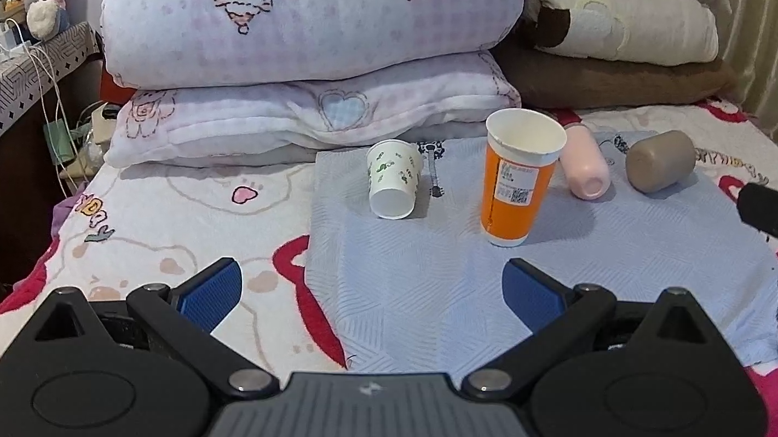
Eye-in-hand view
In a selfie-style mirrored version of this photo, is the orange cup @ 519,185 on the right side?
no
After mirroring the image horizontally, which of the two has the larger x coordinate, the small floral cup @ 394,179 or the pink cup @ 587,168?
the small floral cup
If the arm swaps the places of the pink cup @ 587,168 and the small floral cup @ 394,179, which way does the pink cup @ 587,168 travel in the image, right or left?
left
